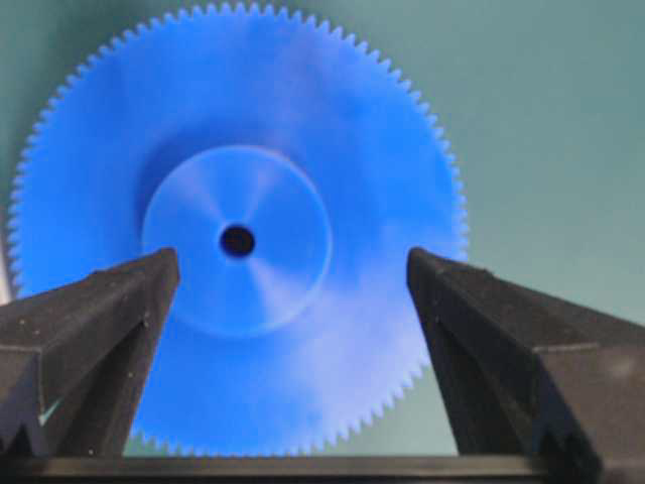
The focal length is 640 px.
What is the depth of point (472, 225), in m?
0.225
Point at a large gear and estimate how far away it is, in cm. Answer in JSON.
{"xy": [242, 242], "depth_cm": 20.8}
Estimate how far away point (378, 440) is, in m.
0.232
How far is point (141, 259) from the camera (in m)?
0.150
